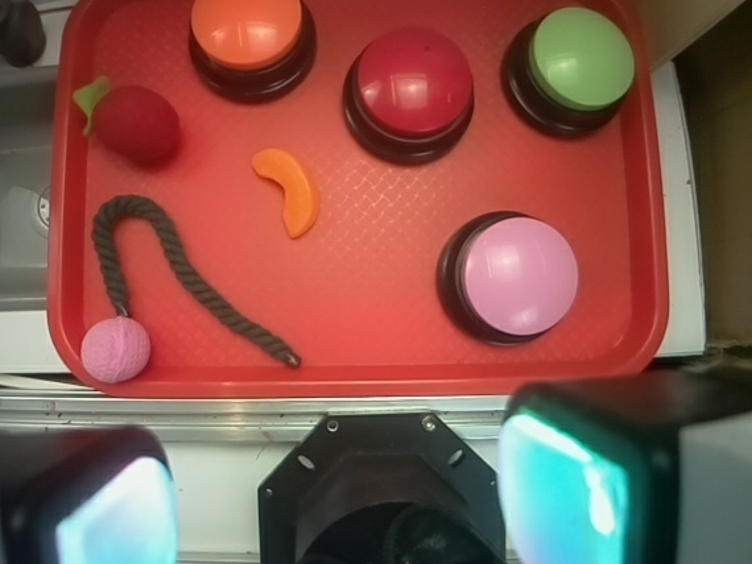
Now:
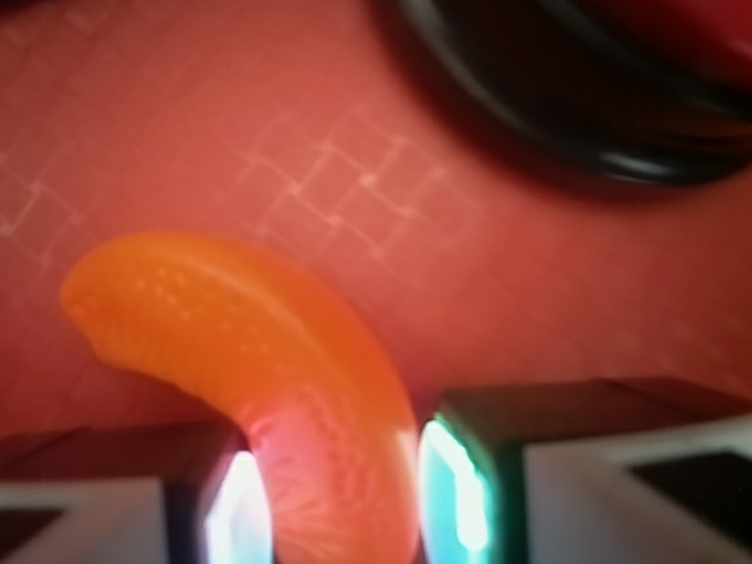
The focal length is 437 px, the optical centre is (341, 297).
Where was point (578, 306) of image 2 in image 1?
[392, 186]
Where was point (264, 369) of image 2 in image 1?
[305, 185]
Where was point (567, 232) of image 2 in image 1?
[391, 166]
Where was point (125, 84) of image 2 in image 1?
[278, 116]
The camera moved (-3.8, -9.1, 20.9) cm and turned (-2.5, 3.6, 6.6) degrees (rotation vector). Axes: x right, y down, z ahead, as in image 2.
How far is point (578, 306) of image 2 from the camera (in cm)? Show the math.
Same point in image 1: (392, 186)
Lens distortion: small
Corrected for the turn = (392, 186) rotated by (2.5, -3.6, -6.6) degrees = (351, 162)
Parallax in x = 351 - 578 = -227 px
Pixels from centre = 351 - 341 = 10 px
Depth = (focal length * move right - pixels from centre * move ahead) / parallax = (437 * (-3.8) - 10 * 20.9) / (-227) = (-1660.6 - 209) / (-227) = -1869.6 / (-227) = 8.2 cm
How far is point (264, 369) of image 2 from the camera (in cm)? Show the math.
Same point in image 1: (305, 185)
Lens distortion: small
Corrected for the turn = (305, 185) rotated by (2.5, -3.6, -6.6) degrees = (263, 170)
Parallax in y = 170 - 369 = -199 px
Pixels from centre = 170 - 297 = -127 px
Depth = (focal length * move down - pixels from centre * move ahead) / parallax = (437 * (-9.1) - (-127) * 20.9) / (-199) = (-3976.7 - (-2654.3)) / (-199) = -1322.4 / (-199) = 6.6 cm
